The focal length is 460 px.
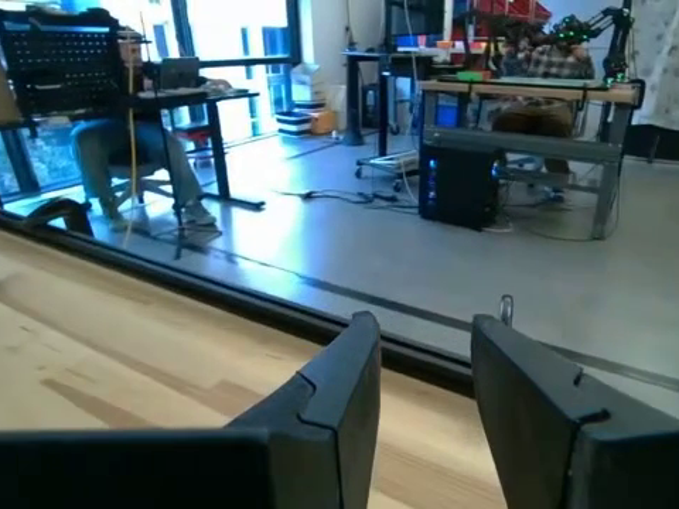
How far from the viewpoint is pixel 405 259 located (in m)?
2.561

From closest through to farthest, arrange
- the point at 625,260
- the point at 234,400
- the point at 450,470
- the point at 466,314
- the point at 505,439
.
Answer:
the point at 505,439 < the point at 450,470 < the point at 234,400 < the point at 466,314 < the point at 625,260

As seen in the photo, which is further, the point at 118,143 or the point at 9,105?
the point at 118,143

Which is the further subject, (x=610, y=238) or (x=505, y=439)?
(x=610, y=238)

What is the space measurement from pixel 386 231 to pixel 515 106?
50.20 inches

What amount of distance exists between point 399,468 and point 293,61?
5693 mm

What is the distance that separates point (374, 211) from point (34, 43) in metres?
2.036

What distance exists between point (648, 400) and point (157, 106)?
2.654m

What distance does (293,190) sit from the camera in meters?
3.699

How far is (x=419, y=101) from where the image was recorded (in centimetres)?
309.9

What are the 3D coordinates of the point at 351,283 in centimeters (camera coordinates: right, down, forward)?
(6.9, 14.6, 232.4)

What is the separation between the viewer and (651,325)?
1859 mm

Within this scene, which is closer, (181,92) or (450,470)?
(450,470)

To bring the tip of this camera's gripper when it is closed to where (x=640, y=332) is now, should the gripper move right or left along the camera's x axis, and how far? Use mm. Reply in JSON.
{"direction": "right", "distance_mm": 1256}

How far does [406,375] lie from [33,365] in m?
0.294

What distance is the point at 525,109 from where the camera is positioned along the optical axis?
298.7 centimetres

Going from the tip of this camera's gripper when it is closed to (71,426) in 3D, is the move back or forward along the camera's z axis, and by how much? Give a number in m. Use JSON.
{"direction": "forward", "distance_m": 0.215}

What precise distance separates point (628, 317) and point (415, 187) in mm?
1941

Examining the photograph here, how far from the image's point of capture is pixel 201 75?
3.102m

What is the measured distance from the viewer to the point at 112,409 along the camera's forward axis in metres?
0.334

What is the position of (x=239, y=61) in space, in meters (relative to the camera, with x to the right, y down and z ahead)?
(-0.998, -1.968, 4.789)

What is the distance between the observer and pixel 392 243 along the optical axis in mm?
2750

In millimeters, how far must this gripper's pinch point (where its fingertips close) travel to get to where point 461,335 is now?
1851

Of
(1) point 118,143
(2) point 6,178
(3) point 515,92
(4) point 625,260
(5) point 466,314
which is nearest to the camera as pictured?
(5) point 466,314

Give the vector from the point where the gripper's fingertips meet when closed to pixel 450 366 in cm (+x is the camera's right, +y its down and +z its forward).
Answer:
(6.0, 6.4, 22.4)

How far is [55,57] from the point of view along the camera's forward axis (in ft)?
6.808

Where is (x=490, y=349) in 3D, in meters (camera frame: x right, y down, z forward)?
(0.029, 0.019, 0.086)
